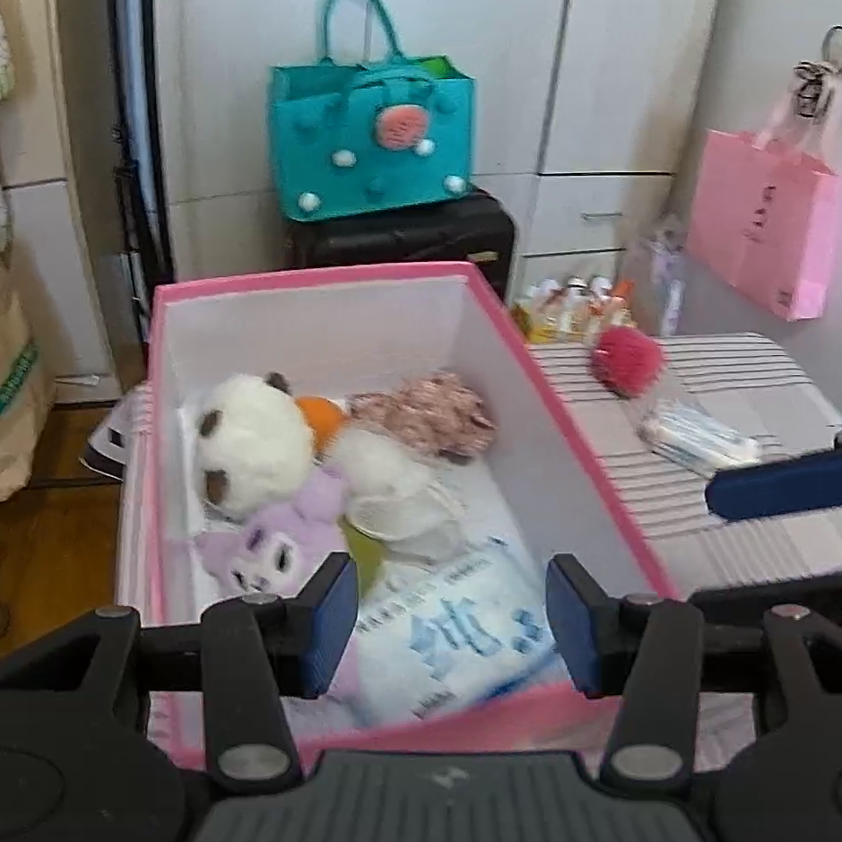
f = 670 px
A grasp on the red pompom at column 624, row 351 requires a jaw opening of about 62 millimetres.
Between the white plush at column 250, row 444 and the red pompom at column 624, row 351, the lens is nearest to the white plush.
The pink box at column 604, row 507 lies at roughly 303 millimetres from the camera.
From the viewpoint of this photo, the purple plush at column 273, row 547 is 307 millimetres away.
